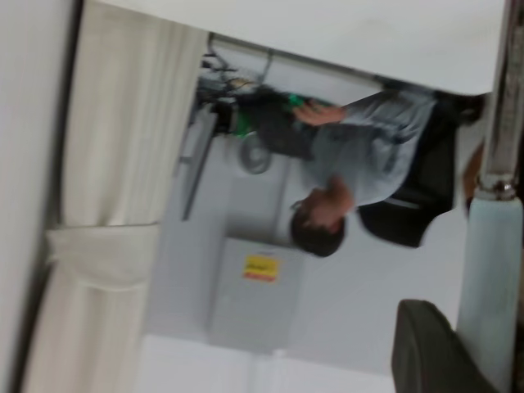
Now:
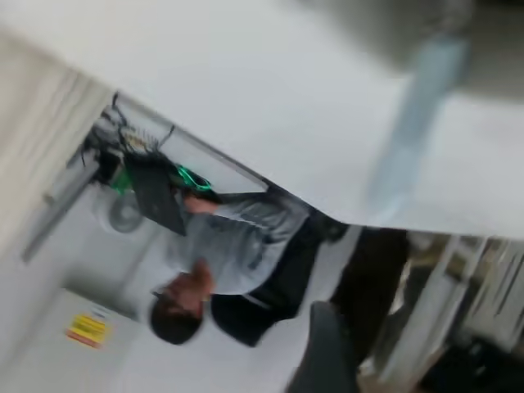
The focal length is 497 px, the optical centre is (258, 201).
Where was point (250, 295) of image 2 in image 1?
[393, 198]
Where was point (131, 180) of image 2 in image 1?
[249, 122]
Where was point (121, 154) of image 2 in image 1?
[232, 99]
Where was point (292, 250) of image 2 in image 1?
[426, 143]
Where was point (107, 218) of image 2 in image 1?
[240, 164]
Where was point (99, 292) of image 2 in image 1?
[254, 233]
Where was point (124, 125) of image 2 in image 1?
[226, 69]
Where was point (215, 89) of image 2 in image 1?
out of view
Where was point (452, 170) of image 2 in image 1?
out of view
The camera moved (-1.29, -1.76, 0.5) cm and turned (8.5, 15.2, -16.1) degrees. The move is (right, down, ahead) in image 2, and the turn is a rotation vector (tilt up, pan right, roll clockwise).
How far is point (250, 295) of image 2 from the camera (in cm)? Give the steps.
Match in image 1: (393, 198)
Lens distortion: small
Without the rotation = (393, 198) rotated by (-8.5, -15.2, 16.1) degrees = (246, 289)
Parallax in y = 289 - 295 = -6 px, too small to triangulate
Depth by eye ≈ 231.1 cm
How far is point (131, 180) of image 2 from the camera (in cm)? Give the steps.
Match in image 1: (249, 122)
Lens distortion: small
Without the rotation = (249, 122) rotated by (-8.5, -15.2, 16.1) degrees = (129, 176)
Parallax in y = 176 - 180 = -4 px, too small to triangulate
Depth by eye ≈ 200.0 cm
